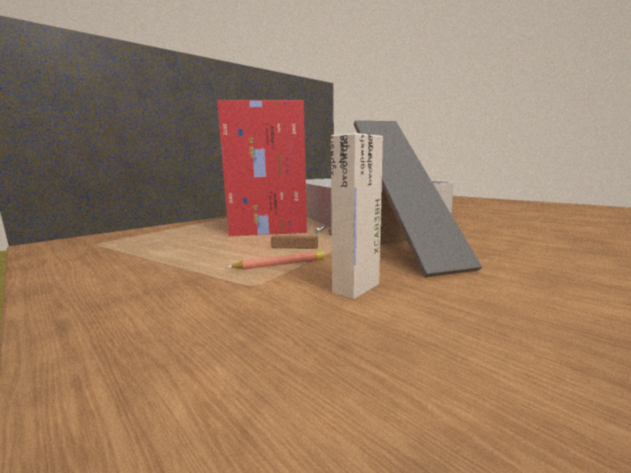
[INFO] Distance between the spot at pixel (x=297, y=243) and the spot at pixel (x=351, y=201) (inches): 7 inches
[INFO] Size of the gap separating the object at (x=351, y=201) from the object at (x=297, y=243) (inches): 5 inches
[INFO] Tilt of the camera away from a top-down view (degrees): 77 degrees
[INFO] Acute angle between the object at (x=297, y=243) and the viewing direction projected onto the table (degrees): 82 degrees
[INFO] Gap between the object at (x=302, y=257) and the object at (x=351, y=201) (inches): 3 inches
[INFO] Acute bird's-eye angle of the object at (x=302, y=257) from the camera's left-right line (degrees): 20 degrees
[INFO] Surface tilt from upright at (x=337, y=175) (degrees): 0 degrees
